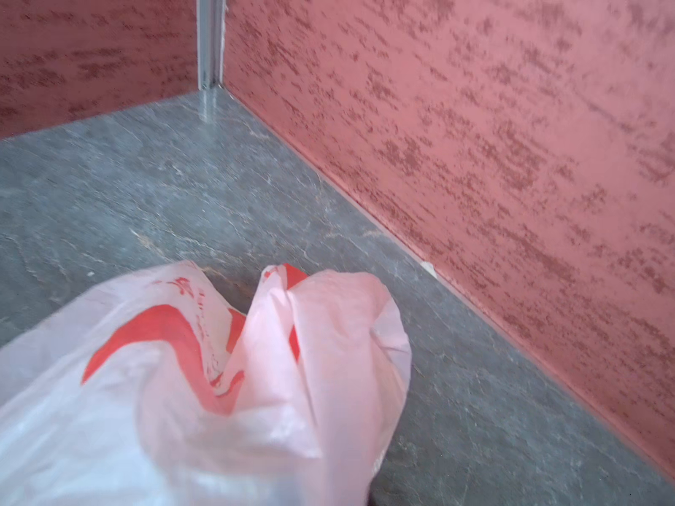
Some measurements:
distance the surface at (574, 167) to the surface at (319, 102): 0.366 m
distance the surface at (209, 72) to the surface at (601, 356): 0.820 m
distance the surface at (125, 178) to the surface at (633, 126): 0.595 m
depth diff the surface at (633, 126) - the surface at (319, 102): -0.188 m
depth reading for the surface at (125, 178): 0.379 m
